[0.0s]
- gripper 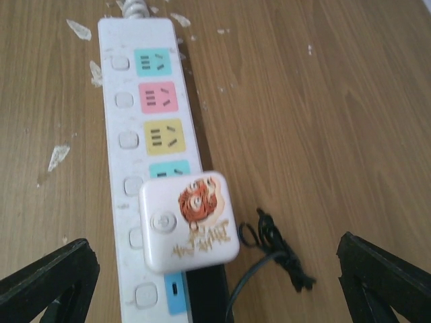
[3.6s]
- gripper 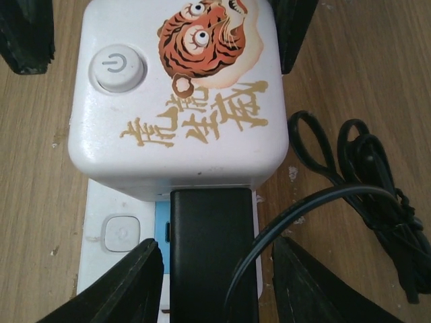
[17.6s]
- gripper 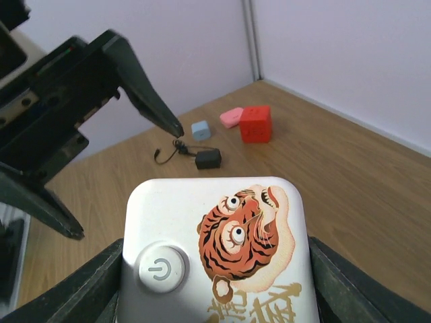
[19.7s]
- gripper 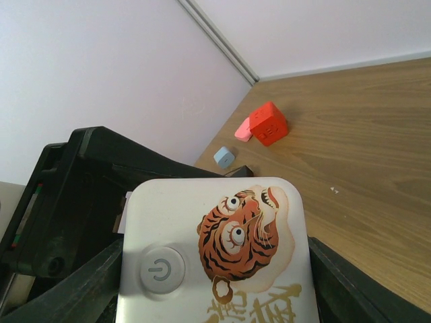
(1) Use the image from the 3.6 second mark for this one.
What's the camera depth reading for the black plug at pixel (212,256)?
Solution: approx. 7.3 cm
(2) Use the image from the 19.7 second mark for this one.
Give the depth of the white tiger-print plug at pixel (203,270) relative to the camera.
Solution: approx. 7.4 cm
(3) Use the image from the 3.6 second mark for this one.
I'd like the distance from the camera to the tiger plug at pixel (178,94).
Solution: approx. 6.7 cm
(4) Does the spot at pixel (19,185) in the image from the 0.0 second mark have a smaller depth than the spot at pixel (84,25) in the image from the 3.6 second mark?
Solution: no
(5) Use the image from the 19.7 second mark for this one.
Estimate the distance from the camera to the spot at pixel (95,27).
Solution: approx. 64.8 cm
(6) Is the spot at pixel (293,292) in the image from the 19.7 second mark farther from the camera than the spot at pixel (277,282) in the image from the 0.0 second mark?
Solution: no
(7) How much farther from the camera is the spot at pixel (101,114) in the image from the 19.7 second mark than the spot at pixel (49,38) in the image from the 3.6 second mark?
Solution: 60.9 cm
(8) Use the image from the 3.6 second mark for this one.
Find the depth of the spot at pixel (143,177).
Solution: approx. 6.6 cm
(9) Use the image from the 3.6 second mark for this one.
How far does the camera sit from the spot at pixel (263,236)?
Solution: approx. 7.6 cm
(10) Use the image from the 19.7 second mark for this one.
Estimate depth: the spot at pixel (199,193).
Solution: approx. 8.3 cm
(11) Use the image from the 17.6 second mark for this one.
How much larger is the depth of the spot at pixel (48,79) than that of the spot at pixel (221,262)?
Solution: approx. 10.4 cm
